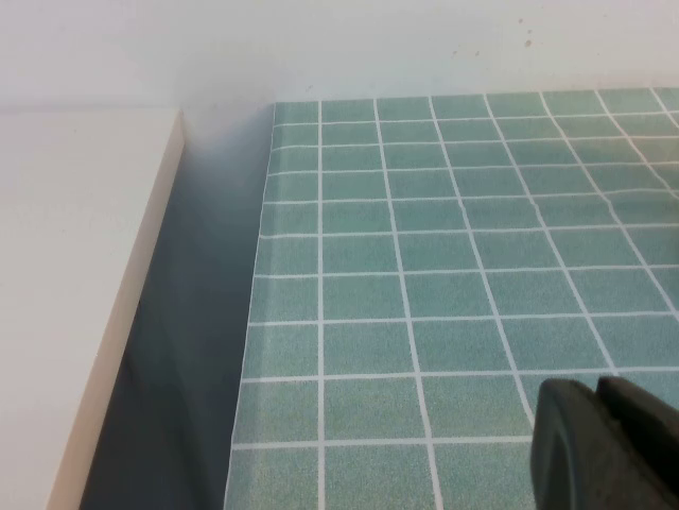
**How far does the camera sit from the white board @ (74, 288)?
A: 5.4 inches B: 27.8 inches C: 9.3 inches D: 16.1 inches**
D

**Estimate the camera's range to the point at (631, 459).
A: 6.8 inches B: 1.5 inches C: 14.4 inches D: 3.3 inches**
D

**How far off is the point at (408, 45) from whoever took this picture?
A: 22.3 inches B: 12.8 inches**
A

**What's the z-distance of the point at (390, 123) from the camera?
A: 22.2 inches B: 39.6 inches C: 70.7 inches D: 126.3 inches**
A

